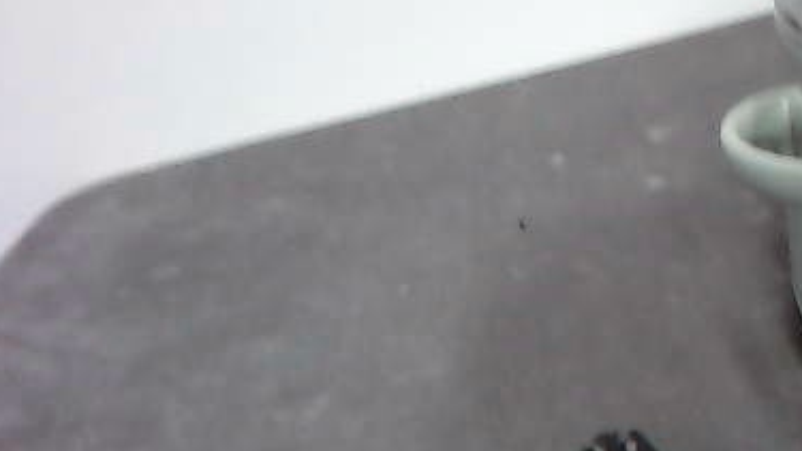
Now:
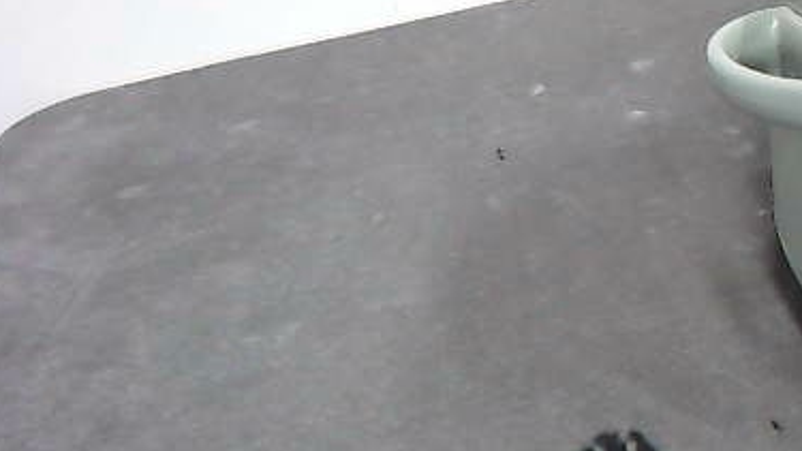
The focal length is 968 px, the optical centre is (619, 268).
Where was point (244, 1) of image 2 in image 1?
[273, 81]
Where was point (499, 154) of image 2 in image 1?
[521, 225]
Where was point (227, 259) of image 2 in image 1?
[258, 335]
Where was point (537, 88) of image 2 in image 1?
[558, 159]
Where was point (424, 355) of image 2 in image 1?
[451, 427]
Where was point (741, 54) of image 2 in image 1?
[753, 135]
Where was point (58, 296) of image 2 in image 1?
[94, 374]
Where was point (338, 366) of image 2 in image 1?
[368, 440]
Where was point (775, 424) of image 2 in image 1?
out of view
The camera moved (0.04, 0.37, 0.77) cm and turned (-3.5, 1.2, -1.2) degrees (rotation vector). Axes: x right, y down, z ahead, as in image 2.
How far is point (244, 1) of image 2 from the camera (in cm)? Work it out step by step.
Same point in image 1: (273, 81)
Lens distortion: small
With the camera's turn undone = (273, 81) rotated by (3.5, -1.2, 1.2) degrees = (250, 10)
Disparity in y = 10 − 1 = 9 px, too small to triangulate
Estimated depth ≈ 72.2 cm
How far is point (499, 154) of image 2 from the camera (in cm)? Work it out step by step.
Same point in image 1: (521, 225)
Lens distortion: small
With the camera's turn undone = (521, 225) rotated by (3.5, -1.2, 1.2) degrees = (502, 163)
Disparity in y = 163 − 154 = 9 px, too small to triangulate
Estimated depth ≈ 51.3 cm
